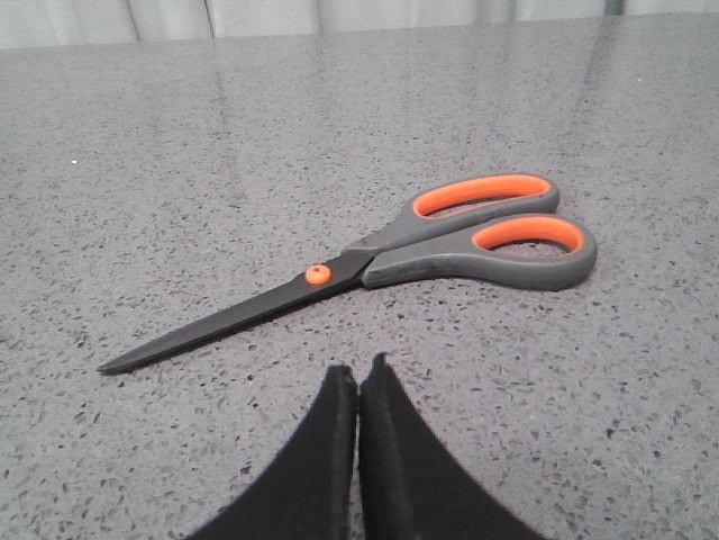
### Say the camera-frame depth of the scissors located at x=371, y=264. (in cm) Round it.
22 centimeters

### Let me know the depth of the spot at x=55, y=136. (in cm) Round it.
35 centimeters

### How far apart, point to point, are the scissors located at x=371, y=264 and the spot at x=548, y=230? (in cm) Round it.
8 centimeters

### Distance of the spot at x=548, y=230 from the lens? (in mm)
232 millimeters

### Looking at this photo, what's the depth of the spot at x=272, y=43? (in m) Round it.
0.52 meters

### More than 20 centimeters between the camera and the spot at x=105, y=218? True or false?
true

